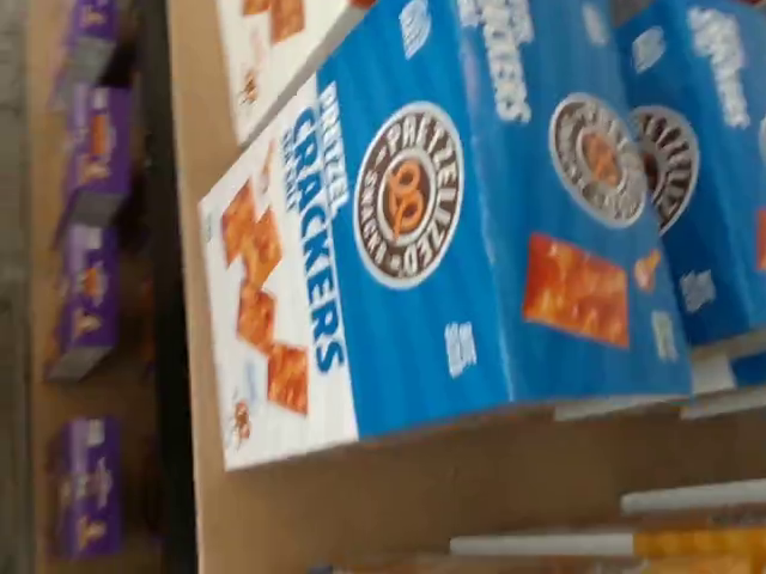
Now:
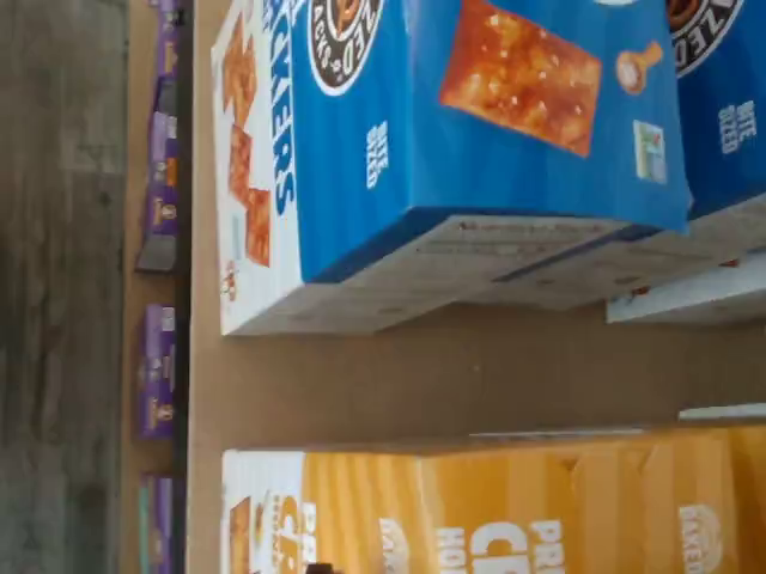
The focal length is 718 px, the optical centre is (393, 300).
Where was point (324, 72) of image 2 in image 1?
[380, 265]
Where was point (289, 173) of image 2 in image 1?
[335, 341]
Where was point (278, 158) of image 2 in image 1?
[318, 323]
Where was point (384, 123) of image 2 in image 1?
[468, 324]
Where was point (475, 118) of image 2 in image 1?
[550, 328]
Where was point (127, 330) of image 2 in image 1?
[37, 444]
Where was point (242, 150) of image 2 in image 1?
[259, 305]
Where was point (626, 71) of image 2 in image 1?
[641, 275]
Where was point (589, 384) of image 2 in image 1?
[546, 481]
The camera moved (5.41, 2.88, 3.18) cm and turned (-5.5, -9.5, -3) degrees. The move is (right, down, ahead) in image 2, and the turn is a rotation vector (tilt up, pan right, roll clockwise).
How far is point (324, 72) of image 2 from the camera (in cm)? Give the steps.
Match in image 1: (380, 265)
Lens distortion: small
Corrected for the turn = (380, 265) rotated by (5.5, 9.5, 3) degrees = (504, 197)
Parallax in x = 504 - 324 = 180 px
Pixels from centre = 504 - 393 = 111 px
Depth = (focal length * move right - pixels from centre * move ahead) / parallax = (718 * 5.41 - 111 * 3.18) / 180 = (3884.38 - 352.98) / 180 = 3531.4 / 180 = 19.6 cm
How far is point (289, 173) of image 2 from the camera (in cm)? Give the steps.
Match in image 1: (335, 341)
Lens distortion: small
Corrected for the turn = (335, 341) rotated by (5.5, 9.5, 3) degrees = (454, 272)
Parallax in x = 454 - 289 = 165 px
Pixels from centre = 454 - 393 = 61 px
Depth = (focal length * move right - pixels from centre * move ahead) / parallax = (718 * 5.41 - 61 * 3.18) / 165 = (3884.38 - 193.98) / 165 = 3690.4 / 165 = 22.4 cm
